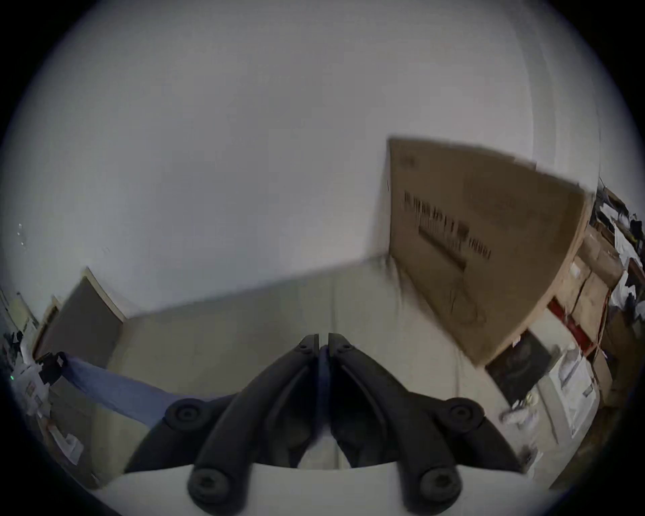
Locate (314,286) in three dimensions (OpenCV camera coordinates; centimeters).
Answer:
(-2.7, 9.8, 66.8)

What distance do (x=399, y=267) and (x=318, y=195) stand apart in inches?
15.58

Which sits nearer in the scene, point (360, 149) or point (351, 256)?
point (360, 149)

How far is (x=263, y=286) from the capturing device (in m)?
0.699

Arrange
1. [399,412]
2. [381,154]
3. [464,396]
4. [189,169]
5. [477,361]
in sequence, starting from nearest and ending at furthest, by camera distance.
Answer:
[399,412] → [464,396] → [477,361] → [189,169] → [381,154]

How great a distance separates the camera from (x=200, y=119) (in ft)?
1.233

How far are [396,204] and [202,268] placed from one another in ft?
2.544

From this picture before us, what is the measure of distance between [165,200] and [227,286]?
1.376 ft

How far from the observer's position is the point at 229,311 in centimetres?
61.3

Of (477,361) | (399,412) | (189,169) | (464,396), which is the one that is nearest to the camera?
(399,412)

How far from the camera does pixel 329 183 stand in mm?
591

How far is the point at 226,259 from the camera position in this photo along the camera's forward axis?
0.657 metres

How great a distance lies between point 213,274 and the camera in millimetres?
681

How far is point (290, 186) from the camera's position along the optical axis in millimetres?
568

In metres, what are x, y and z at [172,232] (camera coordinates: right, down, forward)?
(-0.538, -0.092, 0.543)

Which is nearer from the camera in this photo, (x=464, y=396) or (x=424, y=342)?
(x=464, y=396)

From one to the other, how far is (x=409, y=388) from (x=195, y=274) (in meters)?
0.814

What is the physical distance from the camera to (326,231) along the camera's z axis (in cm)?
69.1

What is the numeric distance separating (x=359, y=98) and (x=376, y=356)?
2.399 feet

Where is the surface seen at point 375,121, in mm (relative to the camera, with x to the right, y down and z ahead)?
(169, -435, 491)

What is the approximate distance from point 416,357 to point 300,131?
694mm

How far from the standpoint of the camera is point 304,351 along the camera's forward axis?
3.51 inches

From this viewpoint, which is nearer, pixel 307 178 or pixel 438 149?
pixel 438 149
